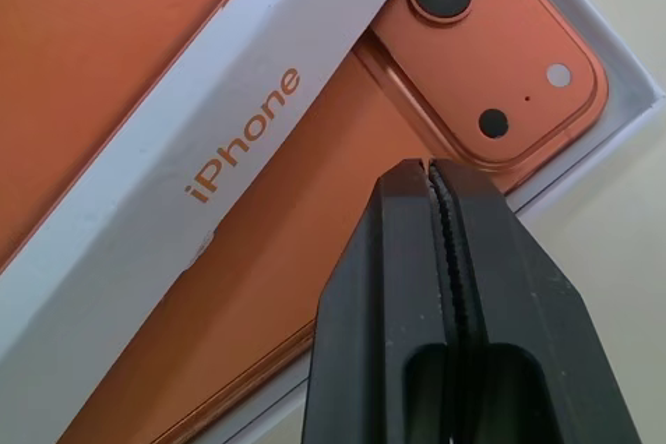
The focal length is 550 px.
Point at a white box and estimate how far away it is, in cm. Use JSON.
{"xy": [30, 351], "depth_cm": 7.7}
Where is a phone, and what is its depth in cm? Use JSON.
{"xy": [451, 77], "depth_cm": 12.1}
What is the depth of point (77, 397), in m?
0.087
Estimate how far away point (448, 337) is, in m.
0.060
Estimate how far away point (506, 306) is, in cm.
6.1
